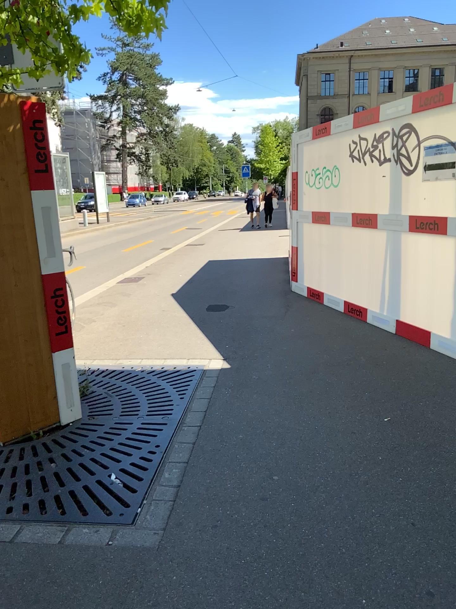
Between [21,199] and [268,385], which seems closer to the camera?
[21,199]

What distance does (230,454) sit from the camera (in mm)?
2801

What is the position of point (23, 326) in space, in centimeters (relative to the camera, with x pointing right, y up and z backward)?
(-124, -14, -305)

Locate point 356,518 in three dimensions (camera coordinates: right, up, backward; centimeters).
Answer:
(55, -94, -220)

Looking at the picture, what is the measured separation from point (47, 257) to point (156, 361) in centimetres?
159

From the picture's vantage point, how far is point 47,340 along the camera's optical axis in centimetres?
320

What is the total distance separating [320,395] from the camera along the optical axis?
354 centimetres

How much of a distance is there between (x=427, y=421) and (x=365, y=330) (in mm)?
1954

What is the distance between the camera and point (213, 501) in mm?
2371

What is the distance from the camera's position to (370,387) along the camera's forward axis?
11.8 feet

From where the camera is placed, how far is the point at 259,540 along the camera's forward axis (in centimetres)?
210

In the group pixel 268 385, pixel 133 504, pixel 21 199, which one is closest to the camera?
pixel 133 504

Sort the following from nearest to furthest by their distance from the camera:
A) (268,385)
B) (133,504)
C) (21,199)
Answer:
(133,504), (21,199), (268,385)

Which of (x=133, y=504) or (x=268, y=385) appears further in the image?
(x=268, y=385)

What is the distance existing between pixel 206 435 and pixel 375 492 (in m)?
1.06

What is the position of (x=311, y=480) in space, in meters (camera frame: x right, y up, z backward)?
(0.41, -0.88, -2.50)

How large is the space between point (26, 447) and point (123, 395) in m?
0.89

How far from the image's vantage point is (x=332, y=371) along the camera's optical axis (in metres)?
3.96

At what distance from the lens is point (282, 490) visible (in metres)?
2.44

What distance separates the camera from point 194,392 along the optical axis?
3758 millimetres

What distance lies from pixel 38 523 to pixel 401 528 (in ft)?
5.28

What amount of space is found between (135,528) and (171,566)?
1.01 ft
